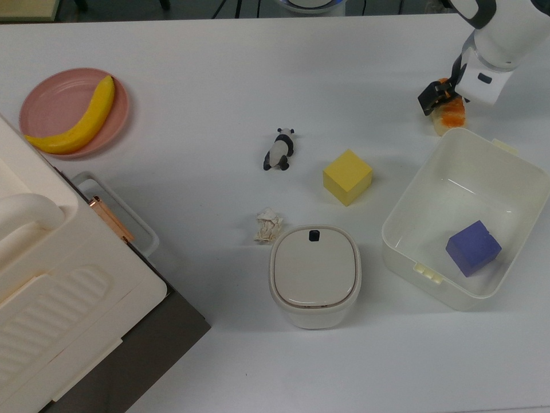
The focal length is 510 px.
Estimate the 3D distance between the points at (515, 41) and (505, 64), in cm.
5.8
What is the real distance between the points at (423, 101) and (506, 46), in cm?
21.8
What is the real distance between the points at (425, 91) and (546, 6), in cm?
27.3
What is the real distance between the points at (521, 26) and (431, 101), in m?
0.236
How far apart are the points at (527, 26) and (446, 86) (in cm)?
21.6
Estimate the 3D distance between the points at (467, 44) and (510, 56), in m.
0.080
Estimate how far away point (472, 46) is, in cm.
77.1
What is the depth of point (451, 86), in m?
0.874
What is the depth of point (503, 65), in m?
0.758
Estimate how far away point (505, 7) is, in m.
0.680
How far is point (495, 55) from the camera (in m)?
0.747
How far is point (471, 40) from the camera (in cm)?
77.3
